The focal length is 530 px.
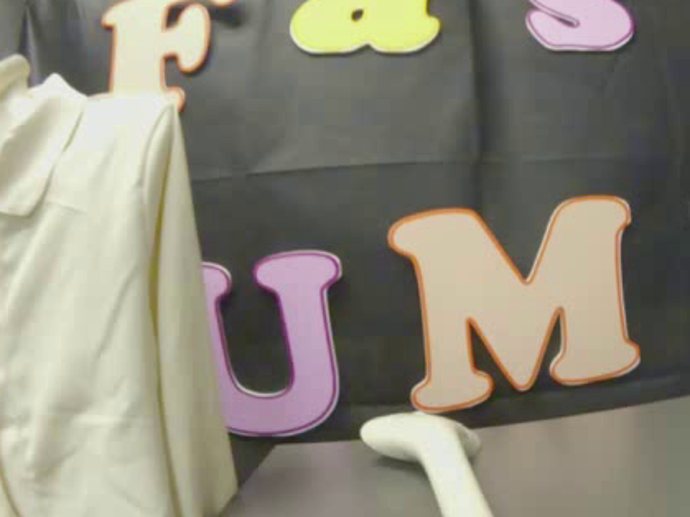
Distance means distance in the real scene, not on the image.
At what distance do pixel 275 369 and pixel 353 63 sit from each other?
1.706ft

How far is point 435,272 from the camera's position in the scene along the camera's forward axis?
2.314 feet

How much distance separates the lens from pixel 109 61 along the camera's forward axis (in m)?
0.814

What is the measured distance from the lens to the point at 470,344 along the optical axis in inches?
27.37

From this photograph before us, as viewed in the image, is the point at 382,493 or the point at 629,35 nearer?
the point at 382,493

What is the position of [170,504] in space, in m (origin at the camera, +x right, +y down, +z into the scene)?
(-0.141, 0.195, 0.335)

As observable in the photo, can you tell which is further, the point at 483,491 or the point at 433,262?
the point at 433,262

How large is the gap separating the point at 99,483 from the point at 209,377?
0.454 feet

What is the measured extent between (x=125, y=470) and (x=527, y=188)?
62.2 centimetres

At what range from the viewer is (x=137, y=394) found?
0.348m

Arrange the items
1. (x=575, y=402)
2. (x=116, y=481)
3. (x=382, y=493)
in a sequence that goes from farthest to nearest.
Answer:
(x=575, y=402)
(x=382, y=493)
(x=116, y=481)

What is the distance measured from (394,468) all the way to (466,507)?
173 mm

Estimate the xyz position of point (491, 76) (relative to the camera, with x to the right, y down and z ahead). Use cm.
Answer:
(19.9, -31.5, 72.7)

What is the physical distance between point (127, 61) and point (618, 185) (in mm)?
835

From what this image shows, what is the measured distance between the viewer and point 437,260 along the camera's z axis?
2.315ft

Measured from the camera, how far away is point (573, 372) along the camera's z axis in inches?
26.46

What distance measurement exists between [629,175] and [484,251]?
255 mm

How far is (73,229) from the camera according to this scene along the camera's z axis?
376 mm

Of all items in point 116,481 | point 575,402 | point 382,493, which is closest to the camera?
point 116,481

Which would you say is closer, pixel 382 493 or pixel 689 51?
pixel 382 493

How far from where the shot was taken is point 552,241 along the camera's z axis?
68.9 centimetres

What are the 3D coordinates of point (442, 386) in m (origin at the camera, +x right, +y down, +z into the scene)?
(0.128, 0.198, 0.694)

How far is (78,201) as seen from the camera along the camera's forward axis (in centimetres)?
38.3
